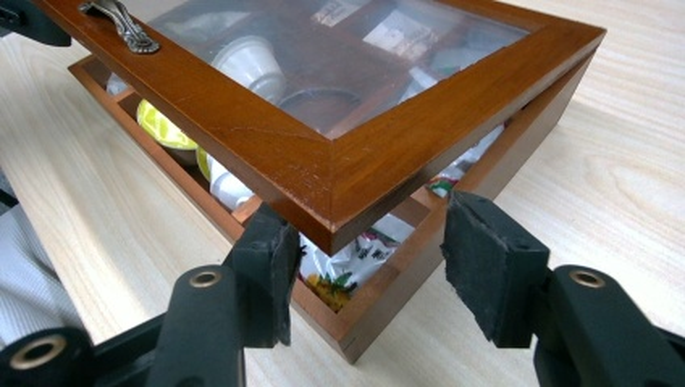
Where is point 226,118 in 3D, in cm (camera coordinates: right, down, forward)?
(-3.3, -2.1, 10.0)

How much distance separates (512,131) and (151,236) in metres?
0.20

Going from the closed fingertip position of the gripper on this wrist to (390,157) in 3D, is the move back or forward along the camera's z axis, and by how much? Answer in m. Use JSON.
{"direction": "back", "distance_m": 0.023}

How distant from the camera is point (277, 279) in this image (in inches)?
2.95

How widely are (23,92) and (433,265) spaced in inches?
15.15

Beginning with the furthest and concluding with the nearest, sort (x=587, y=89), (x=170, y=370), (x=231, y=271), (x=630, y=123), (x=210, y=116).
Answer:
(x=587, y=89) > (x=630, y=123) > (x=210, y=116) > (x=231, y=271) > (x=170, y=370)

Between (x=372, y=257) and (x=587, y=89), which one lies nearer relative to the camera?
(x=372, y=257)

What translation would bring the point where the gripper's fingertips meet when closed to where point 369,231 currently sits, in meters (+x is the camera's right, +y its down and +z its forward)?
(0.004, 0.011, 0.053)

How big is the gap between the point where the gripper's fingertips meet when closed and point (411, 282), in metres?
0.05

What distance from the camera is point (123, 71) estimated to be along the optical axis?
0.434ft

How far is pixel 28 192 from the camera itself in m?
0.24

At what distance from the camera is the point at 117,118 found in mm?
198

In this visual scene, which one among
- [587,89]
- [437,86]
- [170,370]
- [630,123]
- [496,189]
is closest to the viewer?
[170,370]

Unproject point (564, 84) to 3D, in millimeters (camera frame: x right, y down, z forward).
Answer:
(111, -54, 173)

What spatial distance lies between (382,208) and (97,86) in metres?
0.22

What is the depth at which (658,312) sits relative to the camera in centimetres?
15.3

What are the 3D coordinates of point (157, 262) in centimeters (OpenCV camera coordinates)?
(-10.4, 3.9, 19.8)

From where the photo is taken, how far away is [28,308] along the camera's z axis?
0.25 meters

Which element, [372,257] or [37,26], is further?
[37,26]

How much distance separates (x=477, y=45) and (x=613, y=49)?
5.94 inches

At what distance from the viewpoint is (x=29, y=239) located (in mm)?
275

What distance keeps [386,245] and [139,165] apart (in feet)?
0.61

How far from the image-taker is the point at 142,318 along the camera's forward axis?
0.588 ft

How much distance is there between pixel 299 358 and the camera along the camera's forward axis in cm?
16.0

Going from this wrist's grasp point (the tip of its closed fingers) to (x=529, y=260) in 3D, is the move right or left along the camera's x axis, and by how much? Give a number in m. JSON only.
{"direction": "right", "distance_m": 0.026}

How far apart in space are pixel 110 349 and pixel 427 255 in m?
0.10
